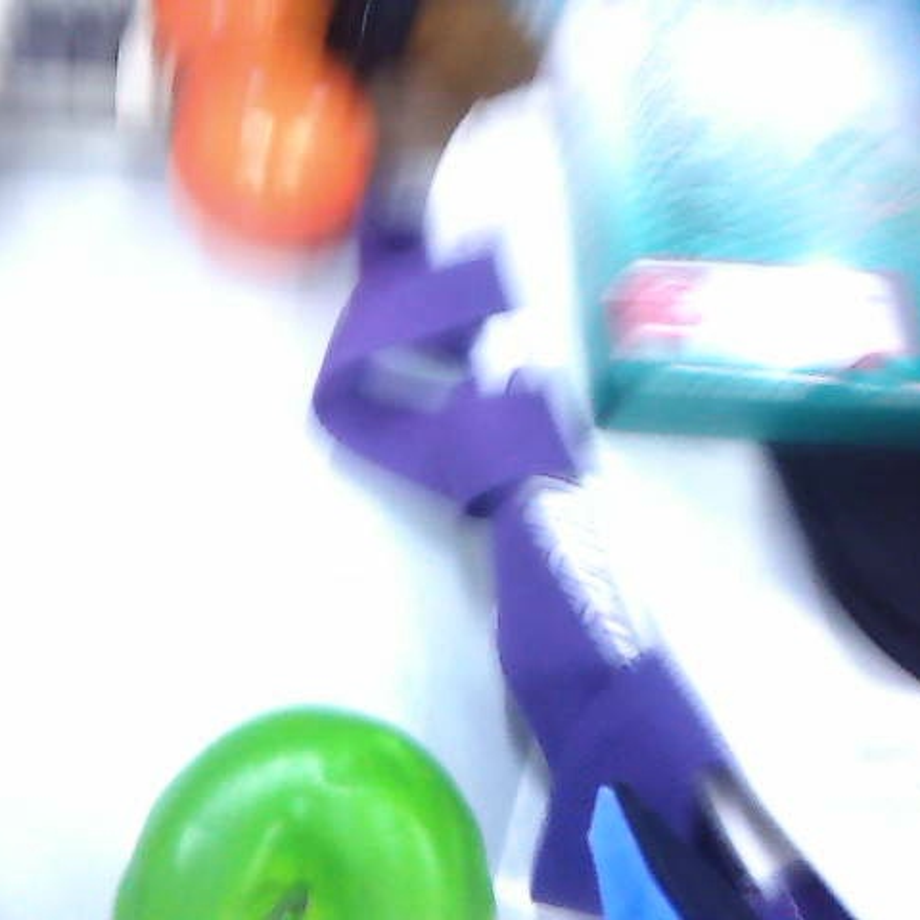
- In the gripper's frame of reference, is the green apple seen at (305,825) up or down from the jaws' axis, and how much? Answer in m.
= down 0.074
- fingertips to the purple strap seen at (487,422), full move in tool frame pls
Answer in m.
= right 0.046; down 0.039; forward 0.154
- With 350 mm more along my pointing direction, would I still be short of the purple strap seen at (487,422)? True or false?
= false
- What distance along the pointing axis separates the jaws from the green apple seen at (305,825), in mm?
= 50
